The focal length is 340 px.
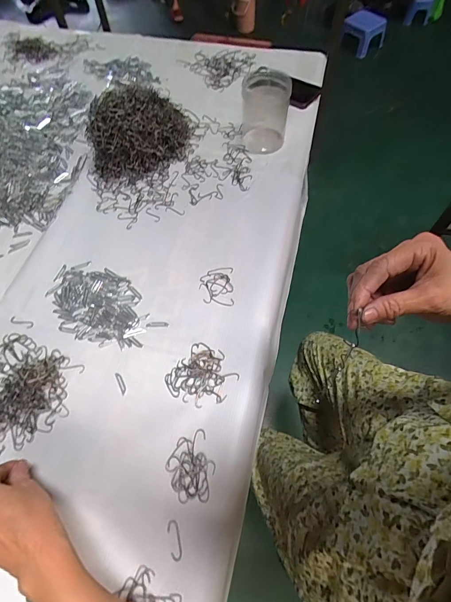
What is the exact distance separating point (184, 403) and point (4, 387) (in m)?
0.247

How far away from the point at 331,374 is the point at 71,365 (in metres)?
0.483

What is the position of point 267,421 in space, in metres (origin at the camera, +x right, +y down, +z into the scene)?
(0.147, 0.423, 1.197)

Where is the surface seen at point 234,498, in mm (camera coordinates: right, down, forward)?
(10, 232, 401)

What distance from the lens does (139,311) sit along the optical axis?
0.519 meters

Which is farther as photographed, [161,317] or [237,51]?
[237,51]

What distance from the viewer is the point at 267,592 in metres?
0.948

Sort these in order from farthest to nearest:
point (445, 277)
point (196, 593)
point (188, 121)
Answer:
point (188, 121), point (196, 593), point (445, 277)

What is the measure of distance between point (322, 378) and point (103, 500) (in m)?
0.472

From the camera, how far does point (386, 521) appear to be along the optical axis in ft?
1.136

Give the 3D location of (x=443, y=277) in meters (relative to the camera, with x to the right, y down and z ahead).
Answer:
(0.170, -0.018, 0.265)

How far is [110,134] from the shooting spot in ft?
1.949

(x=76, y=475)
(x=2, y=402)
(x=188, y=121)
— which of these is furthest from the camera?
(x=188, y=121)

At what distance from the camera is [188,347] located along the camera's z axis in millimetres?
488

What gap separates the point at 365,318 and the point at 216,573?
12.62 inches

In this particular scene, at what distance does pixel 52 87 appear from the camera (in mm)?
788

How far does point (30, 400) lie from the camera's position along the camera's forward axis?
0.450 metres

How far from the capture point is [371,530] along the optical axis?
1.186 ft

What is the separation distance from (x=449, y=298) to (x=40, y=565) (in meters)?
0.395

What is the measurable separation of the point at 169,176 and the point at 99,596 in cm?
61.1

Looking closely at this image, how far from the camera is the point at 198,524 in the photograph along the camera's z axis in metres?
0.387

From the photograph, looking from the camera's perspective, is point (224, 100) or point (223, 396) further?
point (224, 100)

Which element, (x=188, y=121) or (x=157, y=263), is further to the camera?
(x=188, y=121)
